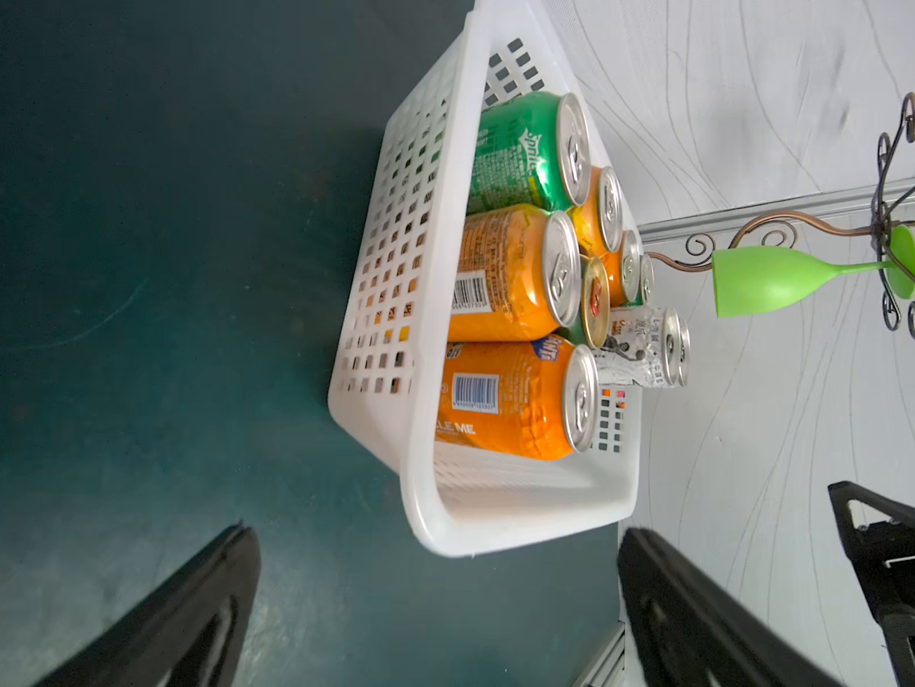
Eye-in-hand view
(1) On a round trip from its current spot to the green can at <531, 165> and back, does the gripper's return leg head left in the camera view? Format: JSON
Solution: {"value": "yes"}
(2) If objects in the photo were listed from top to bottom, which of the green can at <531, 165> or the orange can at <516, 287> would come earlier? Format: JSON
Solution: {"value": "the green can"}
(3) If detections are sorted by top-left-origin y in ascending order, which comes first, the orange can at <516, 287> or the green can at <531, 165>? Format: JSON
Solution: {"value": "the green can"}
